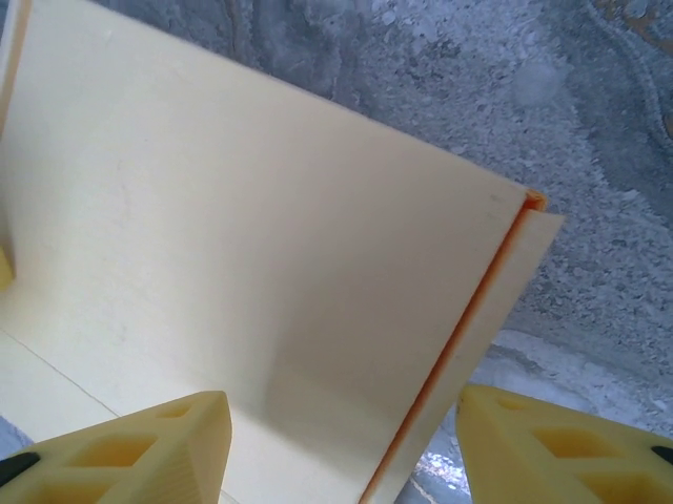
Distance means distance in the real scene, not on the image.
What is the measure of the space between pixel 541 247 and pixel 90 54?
4.81 inches

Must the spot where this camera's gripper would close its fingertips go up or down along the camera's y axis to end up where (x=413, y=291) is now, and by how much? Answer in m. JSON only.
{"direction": "up", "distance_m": 0.027}

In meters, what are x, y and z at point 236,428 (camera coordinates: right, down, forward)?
(-0.026, 0.046, 0.105)

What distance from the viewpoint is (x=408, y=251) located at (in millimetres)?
86

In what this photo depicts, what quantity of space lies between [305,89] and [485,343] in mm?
97

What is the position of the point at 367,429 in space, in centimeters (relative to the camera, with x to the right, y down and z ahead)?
(0.7, 4.0, 9.3)

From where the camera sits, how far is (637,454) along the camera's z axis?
61 millimetres

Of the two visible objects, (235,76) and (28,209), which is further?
(28,209)

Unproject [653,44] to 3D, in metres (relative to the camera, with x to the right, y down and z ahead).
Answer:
(0.081, -0.054, 0.105)

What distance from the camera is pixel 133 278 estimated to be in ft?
0.366

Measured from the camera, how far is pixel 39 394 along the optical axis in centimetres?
13.0

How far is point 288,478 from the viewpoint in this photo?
0.334ft

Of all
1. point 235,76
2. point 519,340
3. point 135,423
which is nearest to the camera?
point 135,423

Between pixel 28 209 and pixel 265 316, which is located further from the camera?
pixel 28 209

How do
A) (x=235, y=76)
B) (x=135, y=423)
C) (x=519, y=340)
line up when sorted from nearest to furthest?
(x=135, y=423), (x=235, y=76), (x=519, y=340)

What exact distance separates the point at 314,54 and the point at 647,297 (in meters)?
0.121

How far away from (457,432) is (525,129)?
0.083 meters

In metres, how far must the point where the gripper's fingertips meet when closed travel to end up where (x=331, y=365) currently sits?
0.010

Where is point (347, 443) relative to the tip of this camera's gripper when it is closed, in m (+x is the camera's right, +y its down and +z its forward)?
(0.001, 0.009, 0.002)

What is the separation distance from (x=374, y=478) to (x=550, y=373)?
62 millimetres

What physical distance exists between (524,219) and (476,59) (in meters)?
0.063

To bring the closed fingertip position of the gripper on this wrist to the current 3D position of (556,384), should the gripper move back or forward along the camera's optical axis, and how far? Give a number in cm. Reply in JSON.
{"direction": "forward", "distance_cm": 2.6}

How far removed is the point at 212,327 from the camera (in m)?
0.104

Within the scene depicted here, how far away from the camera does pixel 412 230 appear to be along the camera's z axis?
0.086 meters

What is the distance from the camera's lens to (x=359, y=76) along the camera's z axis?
5.06 inches

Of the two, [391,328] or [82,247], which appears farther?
[82,247]

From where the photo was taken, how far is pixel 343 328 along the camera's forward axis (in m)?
0.092
